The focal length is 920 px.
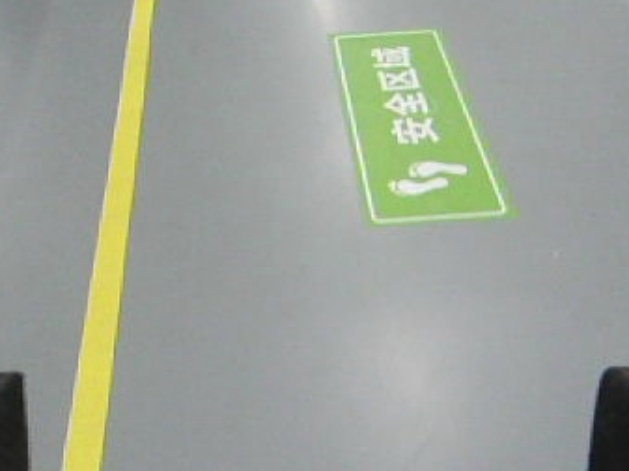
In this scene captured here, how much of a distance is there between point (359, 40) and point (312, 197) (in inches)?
25.94

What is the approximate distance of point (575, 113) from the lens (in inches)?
80.34

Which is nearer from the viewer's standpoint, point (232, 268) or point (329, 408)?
point (329, 408)

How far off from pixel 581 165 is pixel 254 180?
669mm

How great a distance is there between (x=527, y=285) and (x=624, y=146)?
19.82 inches

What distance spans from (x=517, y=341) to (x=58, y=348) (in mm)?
749

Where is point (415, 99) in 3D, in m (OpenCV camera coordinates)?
(0.230, -0.309, 2.096)

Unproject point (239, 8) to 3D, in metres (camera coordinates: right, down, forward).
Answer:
(-0.200, -0.611, 2.465)

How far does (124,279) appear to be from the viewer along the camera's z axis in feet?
5.389

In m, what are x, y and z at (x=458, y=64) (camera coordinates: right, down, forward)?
(0.346, -0.412, 2.212)

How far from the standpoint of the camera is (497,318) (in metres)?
1.555

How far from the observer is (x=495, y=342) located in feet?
4.967

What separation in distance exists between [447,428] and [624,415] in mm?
1307

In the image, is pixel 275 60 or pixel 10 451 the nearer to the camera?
pixel 10 451

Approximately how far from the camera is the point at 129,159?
1925 millimetres

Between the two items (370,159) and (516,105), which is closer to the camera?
(370,159)

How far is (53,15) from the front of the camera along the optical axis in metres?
2.448

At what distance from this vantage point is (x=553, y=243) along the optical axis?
5.576ft

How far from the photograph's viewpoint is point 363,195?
1819 millimetres

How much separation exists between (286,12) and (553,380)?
136.2 centimetres

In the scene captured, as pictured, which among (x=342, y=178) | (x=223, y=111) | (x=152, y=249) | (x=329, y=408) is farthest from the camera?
(x=223, y=111)

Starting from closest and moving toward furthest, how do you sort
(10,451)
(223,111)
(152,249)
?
(10,451)
(152,249)
(223,111)

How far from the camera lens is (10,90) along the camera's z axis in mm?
2154
